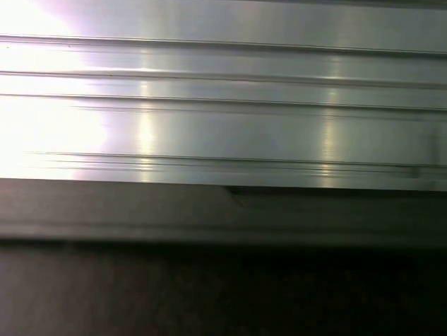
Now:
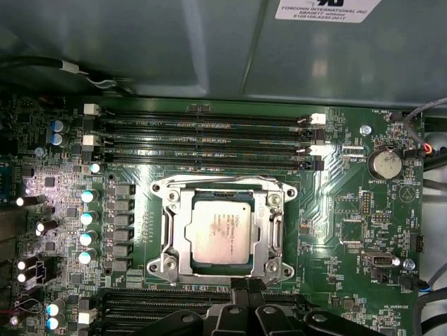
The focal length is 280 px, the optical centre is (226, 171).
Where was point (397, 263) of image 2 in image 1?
out of view
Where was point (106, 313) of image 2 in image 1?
out of view
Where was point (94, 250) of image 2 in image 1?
out of view
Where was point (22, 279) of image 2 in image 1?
out of view
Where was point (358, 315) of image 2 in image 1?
out of view
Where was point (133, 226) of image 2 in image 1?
out of view
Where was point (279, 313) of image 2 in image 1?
on the gripper
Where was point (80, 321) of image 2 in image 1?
out of view
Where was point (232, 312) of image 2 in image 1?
on the gripper
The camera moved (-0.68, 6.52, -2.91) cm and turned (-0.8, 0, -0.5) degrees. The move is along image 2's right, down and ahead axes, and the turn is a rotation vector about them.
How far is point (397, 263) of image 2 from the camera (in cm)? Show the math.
In image 1: out of view, so can't triangulate
Depth by eye ≈ 18.7 cm
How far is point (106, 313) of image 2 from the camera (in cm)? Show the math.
In image 1: out of view, so can't triangulate
Depth by eye ≈ 18.8 cm
